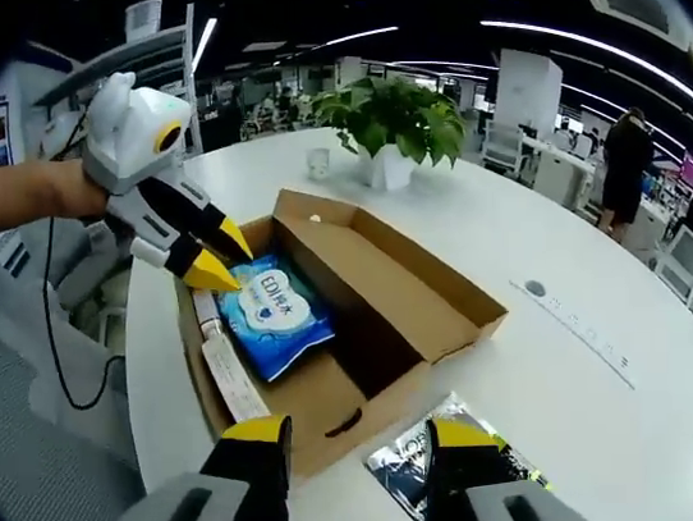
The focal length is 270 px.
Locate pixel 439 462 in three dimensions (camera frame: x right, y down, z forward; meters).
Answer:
(0.028, 0.061, 0.062)

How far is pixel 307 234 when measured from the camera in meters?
0.349

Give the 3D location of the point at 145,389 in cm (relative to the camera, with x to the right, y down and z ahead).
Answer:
(-25.1, 14.8, 23.4)

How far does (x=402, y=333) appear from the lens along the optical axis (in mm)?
203

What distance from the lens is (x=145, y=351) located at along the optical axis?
0.281m

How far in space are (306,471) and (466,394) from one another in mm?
177

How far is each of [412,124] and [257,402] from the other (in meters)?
0.602

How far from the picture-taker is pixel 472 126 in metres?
4.365

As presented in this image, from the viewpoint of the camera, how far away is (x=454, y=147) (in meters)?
0.551

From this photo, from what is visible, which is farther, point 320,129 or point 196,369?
point 320,129

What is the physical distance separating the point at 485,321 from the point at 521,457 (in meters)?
0.166

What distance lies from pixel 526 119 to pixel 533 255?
5264 mm

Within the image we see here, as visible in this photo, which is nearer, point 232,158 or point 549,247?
point 549,247

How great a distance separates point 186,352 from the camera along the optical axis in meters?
0.284

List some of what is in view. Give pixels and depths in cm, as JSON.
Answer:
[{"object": "white tube", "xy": [230, 366], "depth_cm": 20.2}, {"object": "blue wipes pack", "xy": [274, 315], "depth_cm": 29.4}]

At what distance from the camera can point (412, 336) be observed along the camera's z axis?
205 mm

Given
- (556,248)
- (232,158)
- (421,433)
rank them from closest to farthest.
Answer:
(421,433)
(556,248)
(232,158)

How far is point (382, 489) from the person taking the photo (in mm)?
165
